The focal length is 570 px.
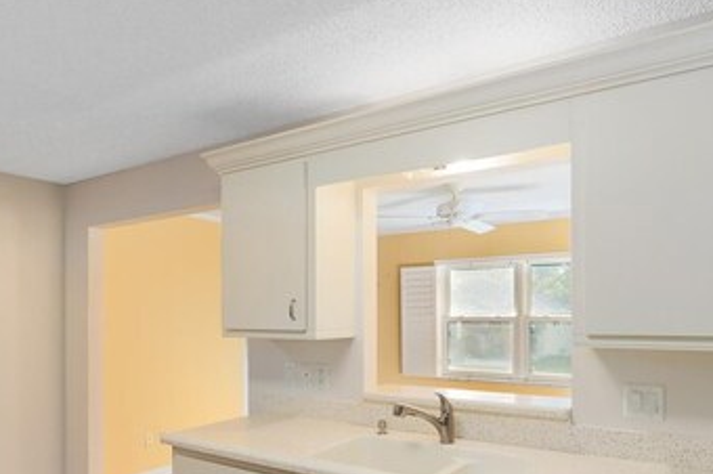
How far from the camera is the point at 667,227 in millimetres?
1713

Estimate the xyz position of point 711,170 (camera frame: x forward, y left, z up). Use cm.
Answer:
(166, -100, 17)

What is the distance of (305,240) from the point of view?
2520 mm

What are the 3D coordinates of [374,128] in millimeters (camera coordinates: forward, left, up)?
(2363, -69, 413)

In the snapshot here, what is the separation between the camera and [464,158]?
2.16 m

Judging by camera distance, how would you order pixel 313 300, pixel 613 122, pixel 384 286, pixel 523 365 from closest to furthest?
pixel 613 122
pixel 313 300
pixel 523 365
pixel 384 286

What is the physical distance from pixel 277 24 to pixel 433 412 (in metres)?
1.59

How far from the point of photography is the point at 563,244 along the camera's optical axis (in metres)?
5.71

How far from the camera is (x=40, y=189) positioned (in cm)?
417

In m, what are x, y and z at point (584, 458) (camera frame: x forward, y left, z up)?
(1.96, -0.81, -0.80)

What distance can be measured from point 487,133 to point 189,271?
3.68 meters

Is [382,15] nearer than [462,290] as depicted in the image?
Yes

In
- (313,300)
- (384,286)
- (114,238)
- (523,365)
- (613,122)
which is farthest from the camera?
(384,286)

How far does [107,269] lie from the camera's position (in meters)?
4.41

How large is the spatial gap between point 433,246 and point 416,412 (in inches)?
171

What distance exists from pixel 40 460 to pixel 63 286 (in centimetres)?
128

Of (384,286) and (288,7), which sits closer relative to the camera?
(288,7)

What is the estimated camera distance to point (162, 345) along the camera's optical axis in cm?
485

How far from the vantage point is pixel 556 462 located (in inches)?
75.7

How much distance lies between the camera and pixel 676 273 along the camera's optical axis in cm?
168

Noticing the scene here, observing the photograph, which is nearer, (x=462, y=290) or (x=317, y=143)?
(x=317, y=143)

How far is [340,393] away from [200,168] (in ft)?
5.30

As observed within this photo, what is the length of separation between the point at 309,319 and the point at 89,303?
230 cm
